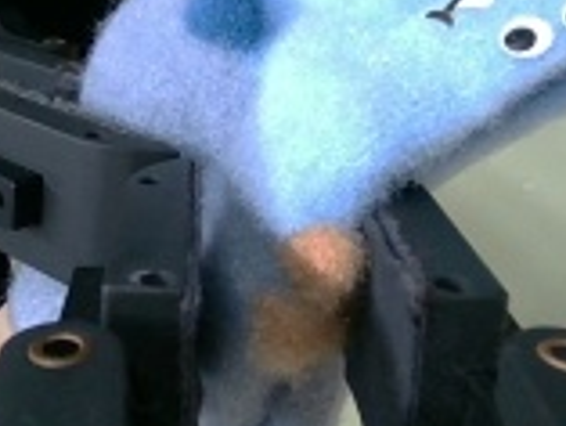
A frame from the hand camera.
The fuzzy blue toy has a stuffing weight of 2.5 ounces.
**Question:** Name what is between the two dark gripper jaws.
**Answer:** A fuzzy blue soft toy

**Question:** What's the z-distance of point (524, 287) from the camera? I need it in inches.
**Answer:** 10.2

**Question:** Depth reading at point (275, 402)? I need it in inches.
**Answer:** 3.7

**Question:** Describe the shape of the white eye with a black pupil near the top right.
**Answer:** It is a rounded oval with a dark round pupil inside.

**Question:** Distance of point (275, 402) relative to the spot at pixel (438, 5)? I need it in inches.
**Answer:** 2.0

**Question:** Tell me the distance between the camera and the spot at pixel (438, 5). I need it in inches.
**Answer:** 3.7

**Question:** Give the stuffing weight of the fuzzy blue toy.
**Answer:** 2.5 ounces

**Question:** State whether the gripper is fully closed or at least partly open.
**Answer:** Partly open, around the soft toy

